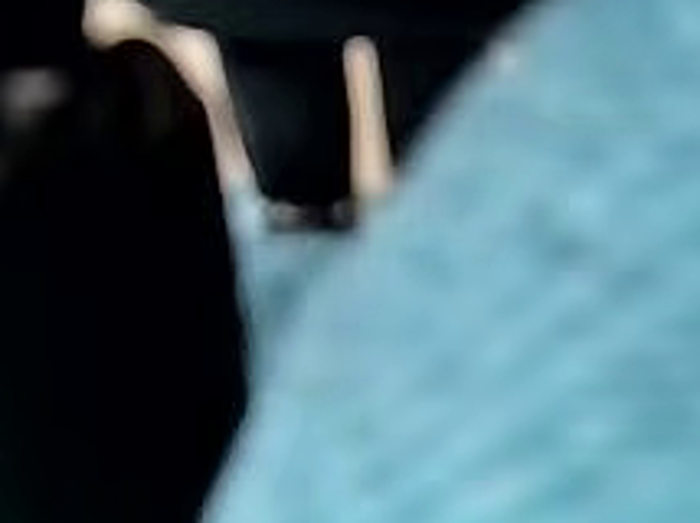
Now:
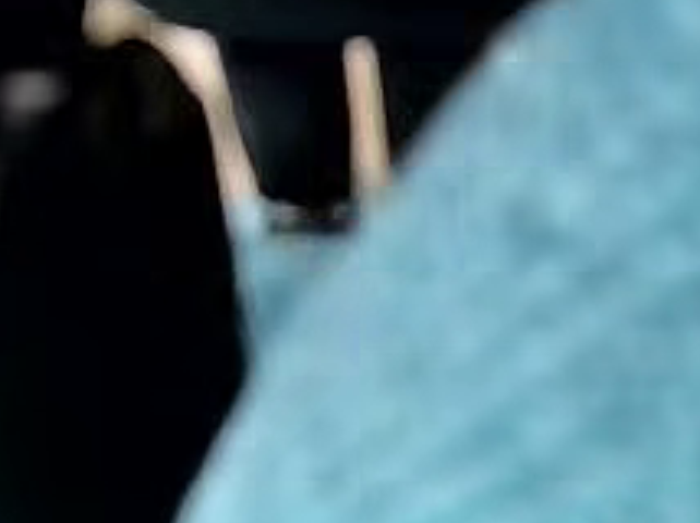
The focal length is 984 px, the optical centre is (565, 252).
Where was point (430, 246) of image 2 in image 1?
moved
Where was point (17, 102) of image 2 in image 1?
on the gripper
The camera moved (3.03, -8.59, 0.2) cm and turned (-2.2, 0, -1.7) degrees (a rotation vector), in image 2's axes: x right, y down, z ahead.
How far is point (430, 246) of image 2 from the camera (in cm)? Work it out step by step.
Match in image 1: it moved, so can't triangulate
Depth by eye ≈ 5.7 cm
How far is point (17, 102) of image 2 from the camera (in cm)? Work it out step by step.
Match in image 1: it moves with the camera, so can't triangulate
Depth by eye ≈ 5.6 cm
